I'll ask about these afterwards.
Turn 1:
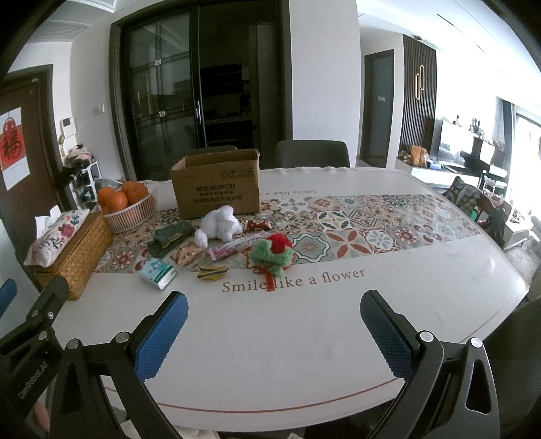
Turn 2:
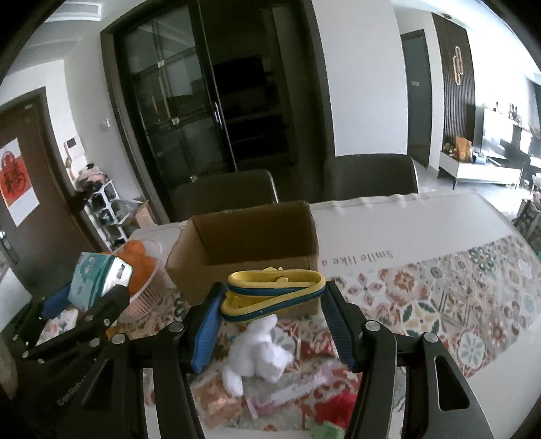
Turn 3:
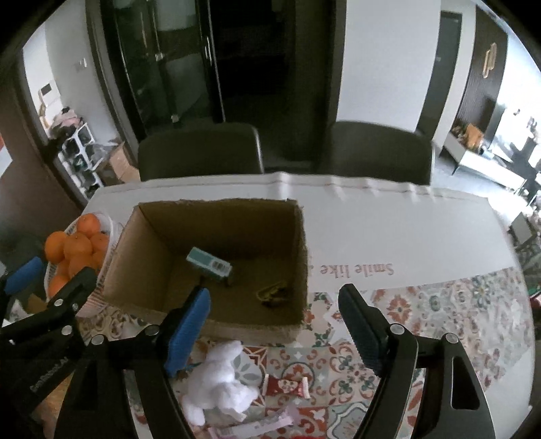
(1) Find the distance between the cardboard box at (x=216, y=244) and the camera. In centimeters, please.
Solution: About 31.6 centimetres
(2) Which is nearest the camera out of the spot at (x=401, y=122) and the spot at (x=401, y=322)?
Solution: The spot at (x=401, y=322)
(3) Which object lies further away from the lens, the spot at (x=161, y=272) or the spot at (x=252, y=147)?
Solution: The spot at (x=252, y=147)
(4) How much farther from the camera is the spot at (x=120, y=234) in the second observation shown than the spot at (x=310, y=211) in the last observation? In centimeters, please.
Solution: 109.9 centimetres
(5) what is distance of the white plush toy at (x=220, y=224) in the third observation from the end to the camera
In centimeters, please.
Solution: About 45.9 centimetres
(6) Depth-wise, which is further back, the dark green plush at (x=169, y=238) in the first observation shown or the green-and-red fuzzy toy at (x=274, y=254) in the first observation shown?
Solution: The dark green plush
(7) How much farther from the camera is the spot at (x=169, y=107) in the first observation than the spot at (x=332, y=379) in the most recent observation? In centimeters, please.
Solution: 113.5 centimetres
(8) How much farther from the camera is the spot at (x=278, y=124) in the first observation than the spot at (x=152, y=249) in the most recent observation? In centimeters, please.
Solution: 137.7 centimetres
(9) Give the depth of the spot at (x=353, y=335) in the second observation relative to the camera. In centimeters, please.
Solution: About 6.7 centimetres
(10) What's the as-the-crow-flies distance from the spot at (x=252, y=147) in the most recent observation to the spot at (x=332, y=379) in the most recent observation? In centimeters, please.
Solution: About 49.9 centimetres
